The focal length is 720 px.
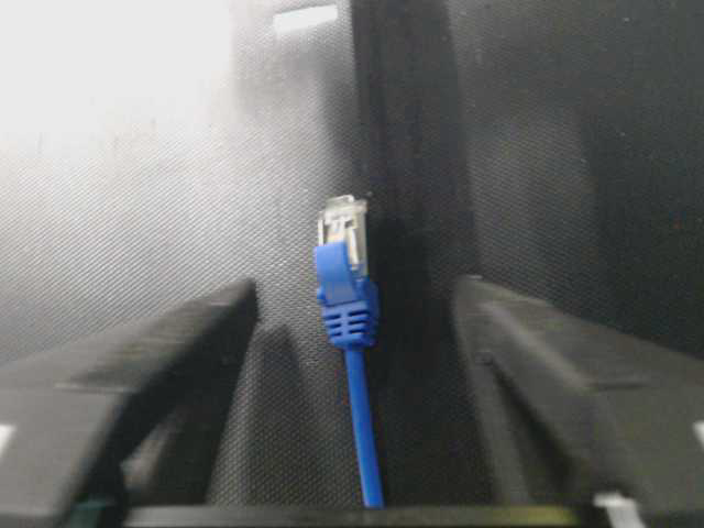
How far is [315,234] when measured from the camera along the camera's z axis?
0.17 meters

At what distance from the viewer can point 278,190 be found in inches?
6.89

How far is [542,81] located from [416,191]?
4.0 cm

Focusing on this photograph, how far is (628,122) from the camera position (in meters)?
0.17

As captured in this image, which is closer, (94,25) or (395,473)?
(395,473)

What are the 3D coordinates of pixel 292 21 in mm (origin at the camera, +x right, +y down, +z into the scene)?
(-14, -66, 185)

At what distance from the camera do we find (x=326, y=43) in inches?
7.19

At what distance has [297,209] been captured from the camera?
6.82 inches

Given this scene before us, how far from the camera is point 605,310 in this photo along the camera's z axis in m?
0.16

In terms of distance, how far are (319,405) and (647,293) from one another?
3.02 inches

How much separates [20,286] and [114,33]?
2.84 inches

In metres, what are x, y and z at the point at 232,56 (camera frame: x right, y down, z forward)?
(-0.030, -0.056, 0.185)

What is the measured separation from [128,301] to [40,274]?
0.081 ft

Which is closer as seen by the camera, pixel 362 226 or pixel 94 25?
pixel 362 226

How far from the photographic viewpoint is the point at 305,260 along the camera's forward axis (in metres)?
0.17

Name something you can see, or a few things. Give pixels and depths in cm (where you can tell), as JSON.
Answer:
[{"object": "LAN cable", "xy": [355, 362]}, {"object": "blue boot", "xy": [345, 297], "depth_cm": 15.3}, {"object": "plug", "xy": [343, 237], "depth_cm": 15.7}]

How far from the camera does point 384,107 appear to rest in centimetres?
17.6
